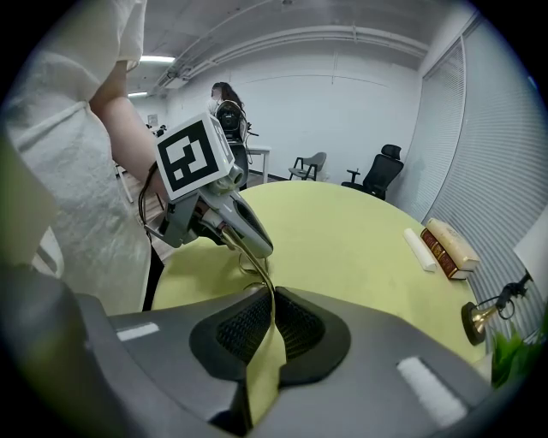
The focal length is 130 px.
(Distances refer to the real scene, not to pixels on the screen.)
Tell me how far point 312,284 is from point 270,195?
13.26 inches

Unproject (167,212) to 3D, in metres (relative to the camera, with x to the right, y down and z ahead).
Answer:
(-0.108, -0.008, 0.108)

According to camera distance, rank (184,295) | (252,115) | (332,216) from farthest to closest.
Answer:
1. (252,115)
2. (332,216)
3. (184,295)

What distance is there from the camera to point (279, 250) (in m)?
0.256

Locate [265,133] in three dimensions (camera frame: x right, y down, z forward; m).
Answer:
(-0.192, -1.857, 2.419)

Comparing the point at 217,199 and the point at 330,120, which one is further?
the point at 330,120

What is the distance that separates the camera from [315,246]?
0.272m

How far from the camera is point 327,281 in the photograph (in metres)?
0.204

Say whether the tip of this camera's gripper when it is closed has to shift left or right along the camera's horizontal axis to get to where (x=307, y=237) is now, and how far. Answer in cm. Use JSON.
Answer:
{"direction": "right", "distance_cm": 8.4}

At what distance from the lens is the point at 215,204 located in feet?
0.393

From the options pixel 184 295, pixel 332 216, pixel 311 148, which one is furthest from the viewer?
pixel 311 148

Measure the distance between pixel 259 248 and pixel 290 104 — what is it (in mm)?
2797

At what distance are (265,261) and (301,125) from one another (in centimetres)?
256.2

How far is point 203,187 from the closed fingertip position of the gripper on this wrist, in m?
0.103

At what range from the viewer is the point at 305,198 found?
1.553 ft

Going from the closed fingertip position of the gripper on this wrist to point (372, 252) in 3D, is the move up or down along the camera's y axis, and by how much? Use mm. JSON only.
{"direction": "down", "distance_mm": 26}

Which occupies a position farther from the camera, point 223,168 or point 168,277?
point 168,277

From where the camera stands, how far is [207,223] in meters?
0.136

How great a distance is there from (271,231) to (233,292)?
159 mm

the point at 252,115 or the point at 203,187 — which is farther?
the point at 252,115

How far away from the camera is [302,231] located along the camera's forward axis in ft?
1.019

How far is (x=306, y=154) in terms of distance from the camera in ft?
7.218

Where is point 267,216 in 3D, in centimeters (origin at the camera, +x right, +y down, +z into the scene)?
(-2.0, -1.3, 35.1)

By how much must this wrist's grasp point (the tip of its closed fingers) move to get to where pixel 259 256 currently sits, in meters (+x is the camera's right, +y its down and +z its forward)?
(-0.014, -0.003, 0.071)

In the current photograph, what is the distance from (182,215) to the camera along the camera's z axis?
0.110 meters

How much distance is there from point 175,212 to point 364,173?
241.7 centimetres

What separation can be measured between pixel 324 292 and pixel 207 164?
9.23 inches
